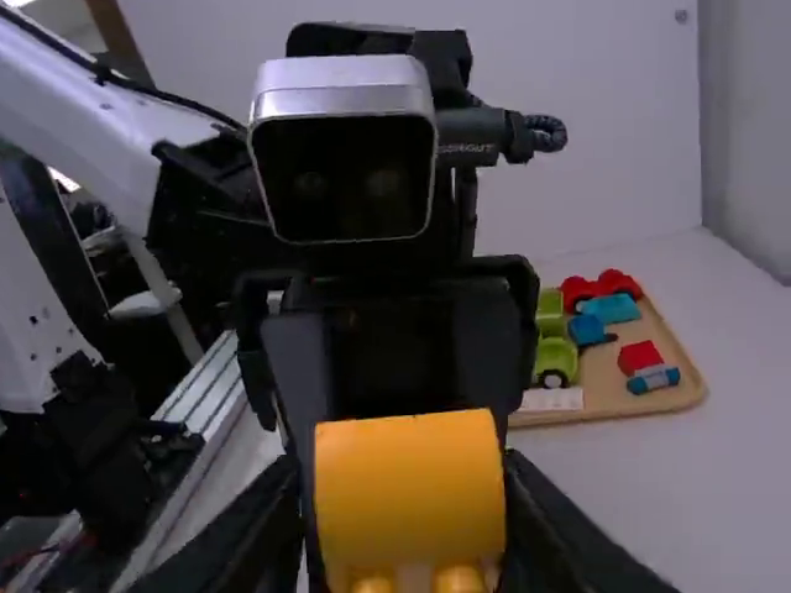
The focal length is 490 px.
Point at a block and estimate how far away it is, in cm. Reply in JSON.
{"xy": [410, 476], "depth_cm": 7.9}
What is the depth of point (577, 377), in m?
0.52
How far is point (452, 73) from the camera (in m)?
0.11
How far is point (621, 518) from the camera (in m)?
0.36
